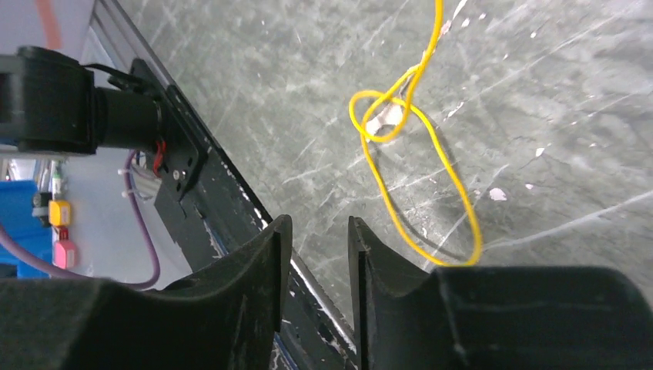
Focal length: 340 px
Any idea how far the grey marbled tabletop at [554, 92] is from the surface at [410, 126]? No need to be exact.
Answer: 8 centimetres.
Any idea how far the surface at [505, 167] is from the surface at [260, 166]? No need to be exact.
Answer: 19 centimetres.
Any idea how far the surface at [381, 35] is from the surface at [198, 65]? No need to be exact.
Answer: 22 centimetres.
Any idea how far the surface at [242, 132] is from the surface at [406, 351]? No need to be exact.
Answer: 28 centimetres.
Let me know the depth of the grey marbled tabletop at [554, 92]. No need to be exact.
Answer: 16 centimetres.
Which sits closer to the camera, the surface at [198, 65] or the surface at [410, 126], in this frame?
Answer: The surface at [410, 126].
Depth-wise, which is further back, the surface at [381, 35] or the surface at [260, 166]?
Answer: The surface at [260, 166].
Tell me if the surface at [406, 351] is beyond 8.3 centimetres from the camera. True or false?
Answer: False.
